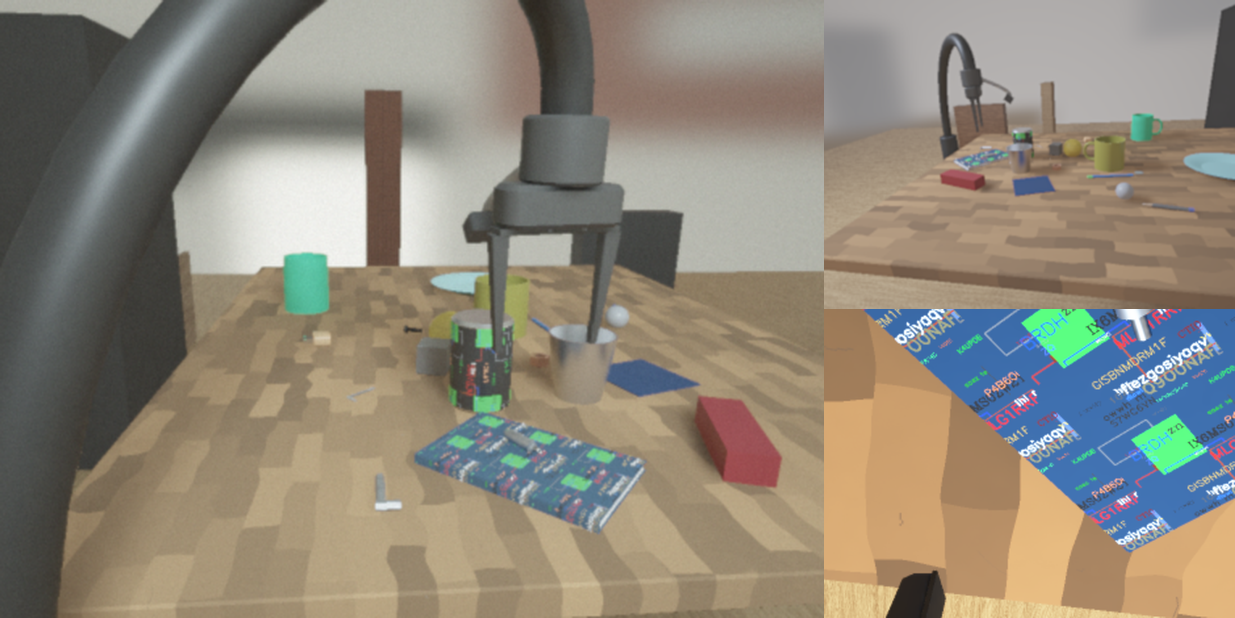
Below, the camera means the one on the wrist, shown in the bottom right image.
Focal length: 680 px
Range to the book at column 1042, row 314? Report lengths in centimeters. Close to 22.0 centimeters.
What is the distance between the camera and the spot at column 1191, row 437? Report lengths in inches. The depth is 9.7 inches.
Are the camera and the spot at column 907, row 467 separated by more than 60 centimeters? No
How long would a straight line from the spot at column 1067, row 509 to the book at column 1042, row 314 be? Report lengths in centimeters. Straight line: 9.9 centimeters.
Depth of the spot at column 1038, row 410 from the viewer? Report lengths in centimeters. Close to 24.6 centimeters.
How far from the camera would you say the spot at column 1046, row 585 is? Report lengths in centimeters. The camera is 32.5 centimeters from the spot at column 1046, row 585.
